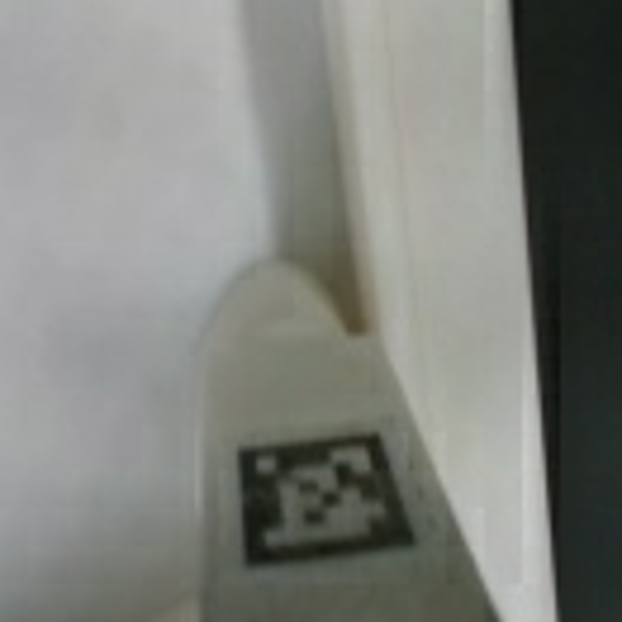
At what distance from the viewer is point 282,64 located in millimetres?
147

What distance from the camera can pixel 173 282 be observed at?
0.150m

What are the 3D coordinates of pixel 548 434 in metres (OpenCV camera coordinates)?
(0.053, 0.016, 0.169)

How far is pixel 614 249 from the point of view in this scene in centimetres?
16.5

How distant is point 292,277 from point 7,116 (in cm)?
5.6

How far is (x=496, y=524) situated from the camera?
5.48 inches

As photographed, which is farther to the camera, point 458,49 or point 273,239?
point 273,239

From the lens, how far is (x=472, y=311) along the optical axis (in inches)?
5.20

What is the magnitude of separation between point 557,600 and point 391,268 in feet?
0.253

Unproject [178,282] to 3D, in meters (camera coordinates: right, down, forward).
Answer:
(-0.027, -0.003, 0.150)

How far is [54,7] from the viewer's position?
0.139 meters

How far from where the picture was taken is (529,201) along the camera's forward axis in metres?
0.160

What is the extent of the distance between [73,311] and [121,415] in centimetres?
1.5

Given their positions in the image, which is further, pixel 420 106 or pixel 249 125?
pixel 249 125

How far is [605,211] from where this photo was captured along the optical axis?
163mm

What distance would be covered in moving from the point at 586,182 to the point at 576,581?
5.3cm

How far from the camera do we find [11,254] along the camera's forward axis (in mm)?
145

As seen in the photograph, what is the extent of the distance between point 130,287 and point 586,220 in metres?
0.096

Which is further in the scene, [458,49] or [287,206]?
[287,206]

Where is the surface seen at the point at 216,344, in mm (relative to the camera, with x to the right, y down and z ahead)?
(-19, 4, 151)

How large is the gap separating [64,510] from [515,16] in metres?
0.108
